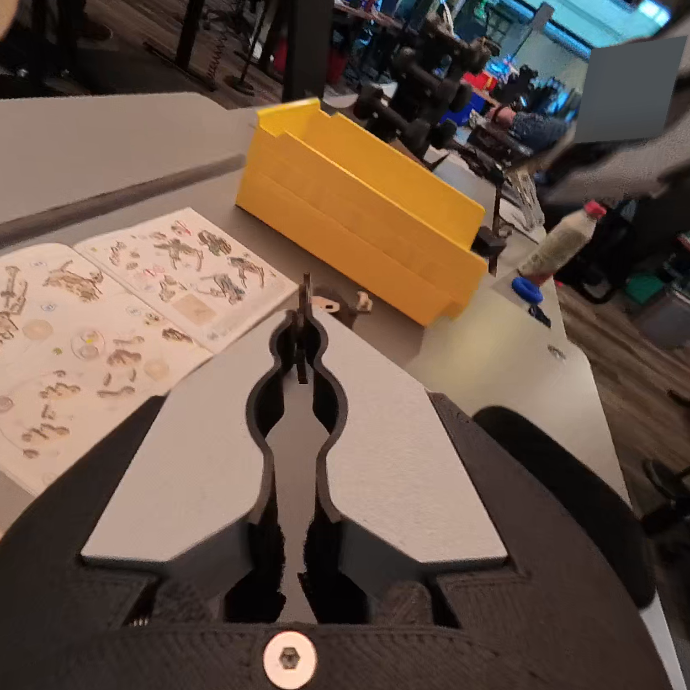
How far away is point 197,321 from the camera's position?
0.335m

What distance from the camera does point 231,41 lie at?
416.5 cm

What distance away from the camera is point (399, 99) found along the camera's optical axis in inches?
41.91

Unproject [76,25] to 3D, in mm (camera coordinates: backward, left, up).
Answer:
(-1995, 1277, 1505)

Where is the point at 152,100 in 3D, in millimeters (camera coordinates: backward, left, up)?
(-592, 270, 337)

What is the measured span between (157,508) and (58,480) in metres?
0.020

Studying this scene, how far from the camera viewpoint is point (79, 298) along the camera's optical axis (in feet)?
0.908

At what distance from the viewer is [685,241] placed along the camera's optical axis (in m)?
4.058

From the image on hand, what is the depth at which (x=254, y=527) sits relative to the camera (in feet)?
0.225

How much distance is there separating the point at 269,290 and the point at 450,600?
0.379 m

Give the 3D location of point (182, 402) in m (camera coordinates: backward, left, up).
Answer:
(-0.091, 0.035, -0.012)

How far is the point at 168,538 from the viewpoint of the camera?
0.212 feet

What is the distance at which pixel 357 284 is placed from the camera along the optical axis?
524 mm

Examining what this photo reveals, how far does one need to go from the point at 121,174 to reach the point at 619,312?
178.09 inches

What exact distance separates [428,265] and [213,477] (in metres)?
0.436

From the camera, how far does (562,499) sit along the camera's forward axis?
1.300ft
